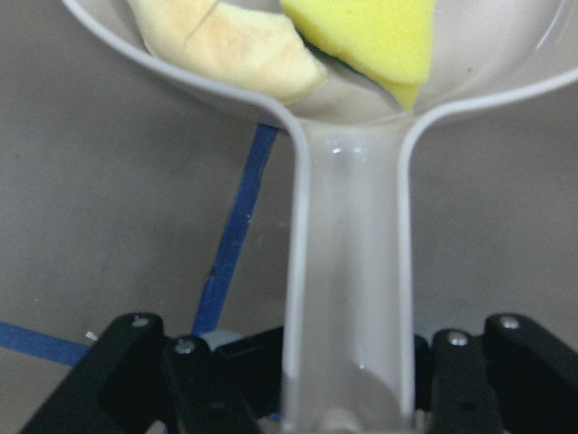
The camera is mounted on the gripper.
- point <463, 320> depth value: 8 in
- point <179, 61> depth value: 7 in
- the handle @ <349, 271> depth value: 5 in
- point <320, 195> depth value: 5 in
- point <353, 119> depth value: 8 in
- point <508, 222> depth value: 8 in
